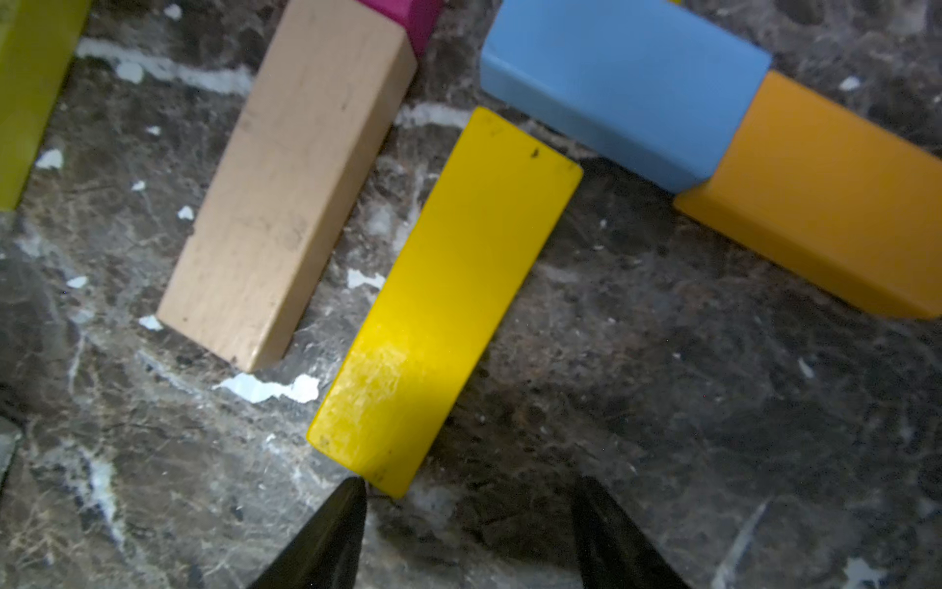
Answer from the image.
Tell me whether the loose yellow bar at pixel (448, 301) or the light blue bar at pixel (626, 86) is closer to the end effector's fingertips. Answer in a sentence.
Pretty sure it's the loose yellow bar.
Please report the distance between the fingertips and the orange bar at pixel (826, 203). Tell me briefly.
11.0 cm in a straight line.
